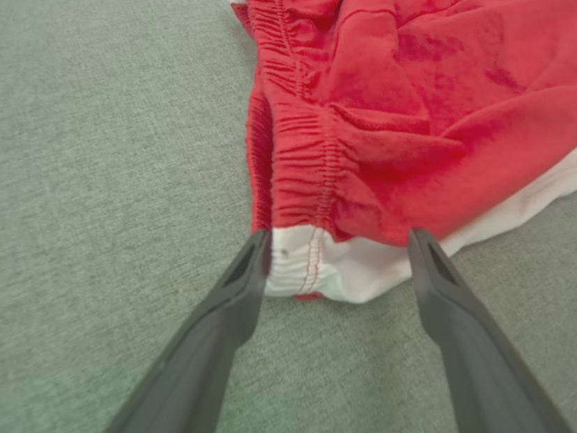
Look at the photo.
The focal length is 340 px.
(1) In terms of distance from the camera, does the spot at [478, 322] exceed the spot at [286, 141]? Yes or no?
Solution: No.
(2) What margin of depth does the spot at [529, 293] have over the spot at [459, 332]? No need to be exact.
Solution: 5 cm.
(3) How far does the camera sit from the spot at [88, 237]? No need to be exact.
Solution: 13 cm.
(4) depth from camera for the spot at [468, 369]
No need to be exact.
Solution: 6 cm.
(5) For this image, determine the depth of the spot at [143, 340]. No need to be exact.
Solution: 11 cm.
(6) Distance of the spot at [459, 332] relative to the spot at [88, 237]? No need to be exact.
Solution: 13 cm.
